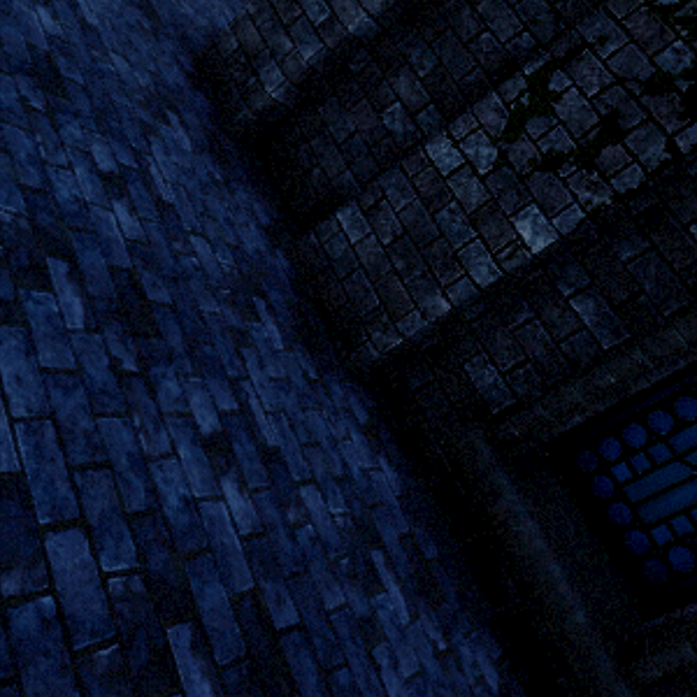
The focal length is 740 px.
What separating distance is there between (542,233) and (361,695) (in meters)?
2.53

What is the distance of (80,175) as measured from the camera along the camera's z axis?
3.49 m

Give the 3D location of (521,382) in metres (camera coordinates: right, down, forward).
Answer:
(1.01, 0.16, 4.64)

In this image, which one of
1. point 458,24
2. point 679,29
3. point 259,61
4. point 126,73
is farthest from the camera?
point 259,61

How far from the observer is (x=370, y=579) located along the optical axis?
3769mm

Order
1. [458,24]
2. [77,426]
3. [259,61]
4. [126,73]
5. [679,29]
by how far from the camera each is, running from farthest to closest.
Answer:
1. [259,61]
2. [458,24]
3. [126,73]
4. [679,29]
5. [77,426]

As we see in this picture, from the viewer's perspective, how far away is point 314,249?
5.01 m

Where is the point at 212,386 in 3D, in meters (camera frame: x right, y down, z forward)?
(-0.65, 0.16, 3.50)

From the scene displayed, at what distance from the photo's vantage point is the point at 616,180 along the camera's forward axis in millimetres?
4133

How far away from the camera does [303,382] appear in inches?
168

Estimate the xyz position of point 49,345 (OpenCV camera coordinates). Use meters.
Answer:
(-1.13, -0.02, 2.75)

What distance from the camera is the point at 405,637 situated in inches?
148

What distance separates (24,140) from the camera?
3.26 meters

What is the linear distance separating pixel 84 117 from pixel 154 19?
2.11 meters

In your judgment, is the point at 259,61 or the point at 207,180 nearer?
the point at 207,180

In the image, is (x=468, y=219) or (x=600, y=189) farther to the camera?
(x=468, y=219)

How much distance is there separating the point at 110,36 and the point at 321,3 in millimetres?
1538

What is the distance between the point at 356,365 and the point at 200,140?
1.86 m

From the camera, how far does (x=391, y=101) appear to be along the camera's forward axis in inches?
201

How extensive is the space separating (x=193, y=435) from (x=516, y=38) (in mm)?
3325

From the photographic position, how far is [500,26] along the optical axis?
4.76 metres

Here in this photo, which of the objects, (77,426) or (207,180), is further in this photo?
(207,180)

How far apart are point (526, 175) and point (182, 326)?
2209 mm
